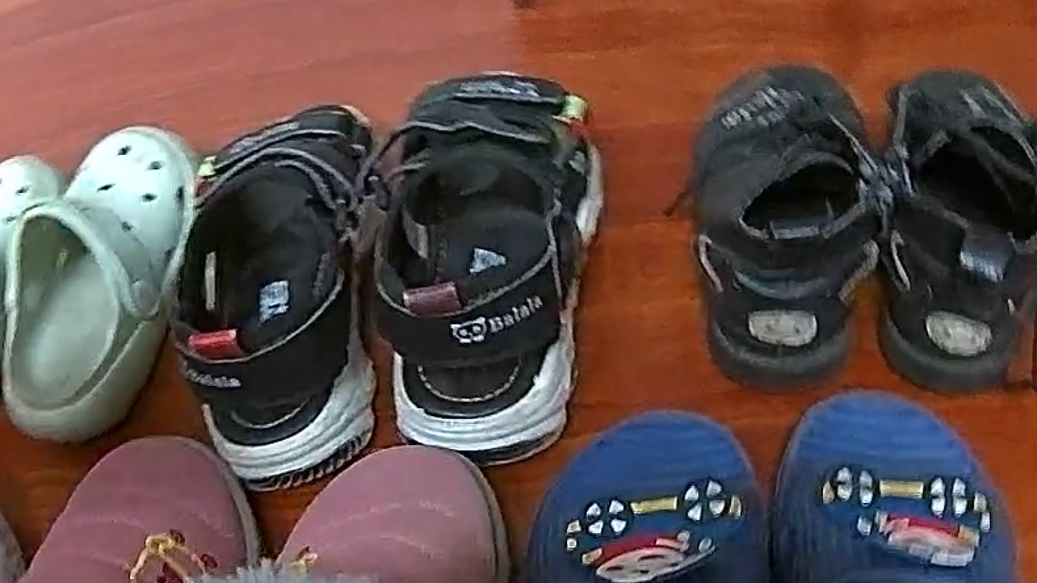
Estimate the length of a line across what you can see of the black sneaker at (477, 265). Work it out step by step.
Actual span ~ 7.2 cm
Edge pixels: (379, 260), (580, 272)
Span in the image = sqrt((580 - 379)**2 + (272 - 260)**2) = 201 px
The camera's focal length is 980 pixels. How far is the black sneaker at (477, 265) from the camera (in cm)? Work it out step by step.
Distance from the camera = focal length * actual span / span in the image = 980 * 7.2 / 201 = 35.1 cm
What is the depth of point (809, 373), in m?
0.363
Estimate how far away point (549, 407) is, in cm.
36.1
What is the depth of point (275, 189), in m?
0.363
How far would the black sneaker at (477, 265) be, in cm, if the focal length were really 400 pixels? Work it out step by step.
Distance from the camera = focal length * actual span / span in the image = 400 * 7.2 / 201 = 14.3 cm
